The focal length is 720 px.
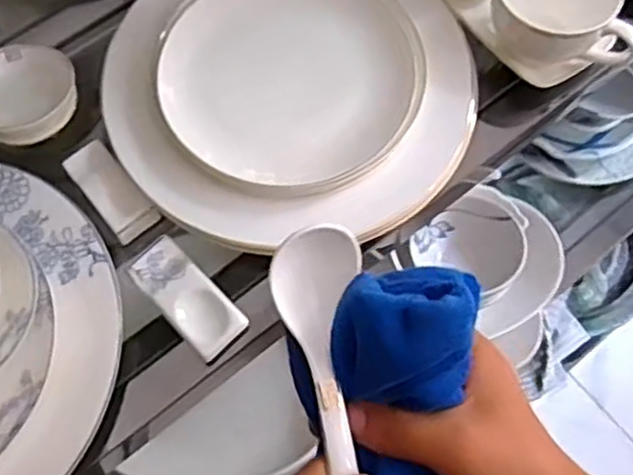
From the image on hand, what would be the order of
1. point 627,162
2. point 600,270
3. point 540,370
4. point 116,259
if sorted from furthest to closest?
point 600,270
point 540,370
point 627,162
point 116,259

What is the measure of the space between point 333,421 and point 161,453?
0.329 metres

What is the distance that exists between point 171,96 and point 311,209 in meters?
0.124

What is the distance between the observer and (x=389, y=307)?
30.8 cm

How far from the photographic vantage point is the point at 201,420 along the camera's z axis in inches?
24.90

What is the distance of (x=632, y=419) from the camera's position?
136.4 centimetres

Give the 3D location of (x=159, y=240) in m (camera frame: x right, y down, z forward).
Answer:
(-0.106, 0.002, 0.484)

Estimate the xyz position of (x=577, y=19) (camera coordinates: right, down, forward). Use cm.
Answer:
(19.2, -16.1, 53.4)

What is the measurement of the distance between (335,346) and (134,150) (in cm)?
23.9

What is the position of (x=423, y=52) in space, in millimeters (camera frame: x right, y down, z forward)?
(74, -128, 497)

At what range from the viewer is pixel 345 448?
1.079ft

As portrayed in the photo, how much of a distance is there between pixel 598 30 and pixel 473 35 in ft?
0.295

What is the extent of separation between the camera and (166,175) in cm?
48.4

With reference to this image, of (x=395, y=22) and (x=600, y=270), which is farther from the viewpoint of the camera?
(x=600, y=270)

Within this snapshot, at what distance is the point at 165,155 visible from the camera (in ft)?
1.596

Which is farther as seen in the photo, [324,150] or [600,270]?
[600,270]

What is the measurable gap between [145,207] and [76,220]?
0.047 m

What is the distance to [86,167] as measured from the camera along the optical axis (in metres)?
0.495

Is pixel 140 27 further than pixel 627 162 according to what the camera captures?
No

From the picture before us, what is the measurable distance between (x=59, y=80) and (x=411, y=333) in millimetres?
336

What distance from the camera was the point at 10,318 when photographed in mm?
443

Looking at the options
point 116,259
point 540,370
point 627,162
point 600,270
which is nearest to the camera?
point 116,259

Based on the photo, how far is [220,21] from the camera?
51.0 cm
